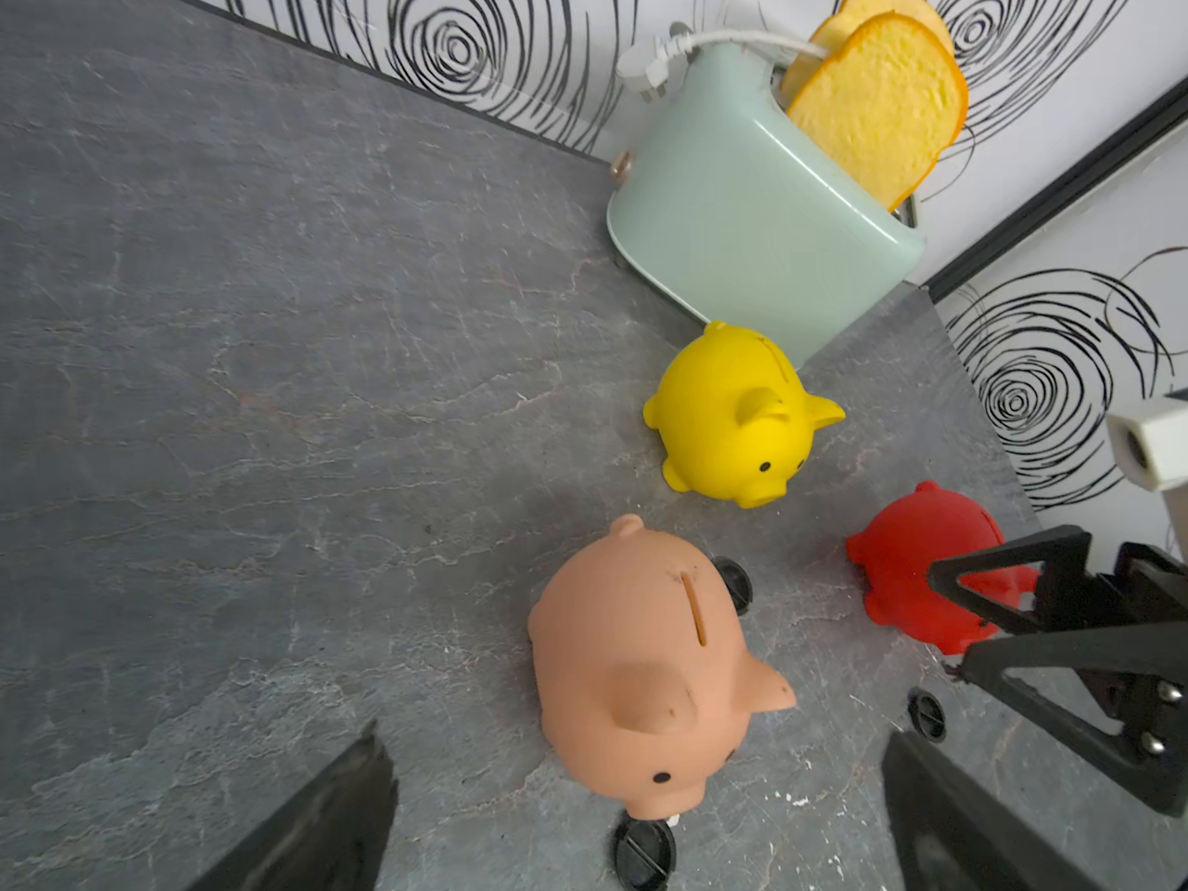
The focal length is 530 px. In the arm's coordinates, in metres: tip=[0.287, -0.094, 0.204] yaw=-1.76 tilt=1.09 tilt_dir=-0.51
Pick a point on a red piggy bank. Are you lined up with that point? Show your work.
Red piggy bank: at (935, 523)
Spot straight below the gripper: (412, 774)
Offset right in the image ≈ 0.335 m
Offset up in the image ≈ 0.155 m
Image right, in the arm's axes = (cos(yaw), sin(yaw)) = (cos(-1.76), sin(-1.76)) = (-0.188, -0.982)
Image up, in the arm's axes = (-sin(yaw), cos(yaw)) = (0.982, -0.188)
Move = offset right × image right + offset up × image up = 0.335 × (-0.188, -0.982) + 0.155 × (0.982, -0.188) = (0.089, -0.358) m
Goal = tip + move = (0.287, -0.094) + (0.089, -0.358) = (0.376, -0.452) m
Length of the move = √(0.089² + (-0.358)²) = 0.369 m
Lined up (within 0.02 m)? 0.369 ≥ 0.02, so no
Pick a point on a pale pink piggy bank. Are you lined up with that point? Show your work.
Pale pink piggy bank: at (652, 681)
Spot straight below the gripper: (412, 774)
Offset right in the image ≈ 0.066 m
Offset up in the image ≈ 0.028 m
Image right, in the arm's axes = (cos(yaw), sin(yaw)) = (cos(-1.76), sin(-1.76)) = (-0.188, -0.982)
Image up, in the arm's axes = (-sin(yaw), cos(yaw)) = (0.982, -0.188)
Move = offset right × image right + offset up × image up = 0.066 × (-0.188, -0.982) + 0.028 × (0.982, -0.188) = (0.015, -0.070) m
Goal = tip + move = (0.287, -0.094) + (0.015, -0.070) = (0.302, -0.164) m
Length of the move = √(0.015² + (-0.070)²) = 0.072 m
Lined up (within 0.02 m)? 0.072 ≥ 0.02, so no
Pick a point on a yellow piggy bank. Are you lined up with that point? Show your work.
Yellow piggy bank: at (736, 419)
Spot straight below the gripper: (412, 774)
Offset right in the image ≈ 0.141 m
Offset up in the image ≈ 0.179 m
Image right, in the arm's axes = (cos(yaw), sin(yaw)) = (cos(-1.76), sin(-1.76)) = (-0.188, -0.982)
Image up, in the arm's axes = (-sin(yaw), cos(yaw)) = (0.982, -0.188)
Move = offset right × image right + offset up × image up = 0.141 × (-0.188, -0.982) + 0.179 × (0.982, -0.188) = (0.149, -0.172) m
Goal = tip + move = (0.287, -0.094) + (0.149, -0.172) = (0.436, -0.266) m
Length of the move = √(0.149² + (-0.172)²) = 0.228 m
Lined up (within 0.02 m)? 0.228 ≥ 0.02, so no
